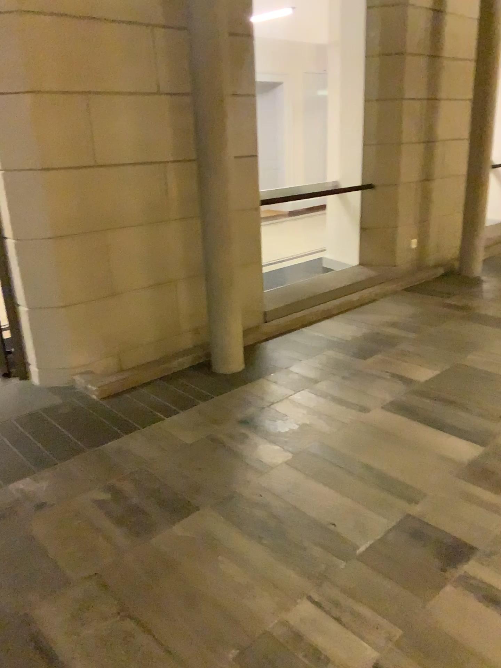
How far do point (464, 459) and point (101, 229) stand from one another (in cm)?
241

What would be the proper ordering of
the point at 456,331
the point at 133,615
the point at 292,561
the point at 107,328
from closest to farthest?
the point at 133,615
the point at 292,561
the point at 107,328
the point at 456,331

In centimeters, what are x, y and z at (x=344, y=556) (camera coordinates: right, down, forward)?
(34, 83, 200)

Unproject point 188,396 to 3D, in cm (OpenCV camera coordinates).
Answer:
(-36, 41, 328)

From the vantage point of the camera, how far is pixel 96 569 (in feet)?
6.46

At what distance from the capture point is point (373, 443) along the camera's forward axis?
2713mm

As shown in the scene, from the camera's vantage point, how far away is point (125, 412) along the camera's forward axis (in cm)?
311

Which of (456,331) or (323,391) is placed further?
(456,331)

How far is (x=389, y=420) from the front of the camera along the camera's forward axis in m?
2.93

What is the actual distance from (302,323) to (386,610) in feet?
9.22

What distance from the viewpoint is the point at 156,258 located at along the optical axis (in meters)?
3.73

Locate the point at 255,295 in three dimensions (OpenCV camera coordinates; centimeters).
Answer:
(5, -24, 420)

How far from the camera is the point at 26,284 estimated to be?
332 cm

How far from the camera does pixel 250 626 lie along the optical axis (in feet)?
5.66

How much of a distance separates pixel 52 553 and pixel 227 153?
2413 mm

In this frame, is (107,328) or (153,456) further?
(107,328)

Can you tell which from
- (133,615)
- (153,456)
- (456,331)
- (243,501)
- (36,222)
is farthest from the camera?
(456,331)

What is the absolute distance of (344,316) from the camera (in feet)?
15.0

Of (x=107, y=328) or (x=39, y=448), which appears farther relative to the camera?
(x=107, y=328)

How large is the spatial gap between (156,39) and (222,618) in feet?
10.3

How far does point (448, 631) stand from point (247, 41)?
151 inches

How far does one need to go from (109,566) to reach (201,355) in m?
2.00

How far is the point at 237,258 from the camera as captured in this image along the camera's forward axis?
3.63 metres
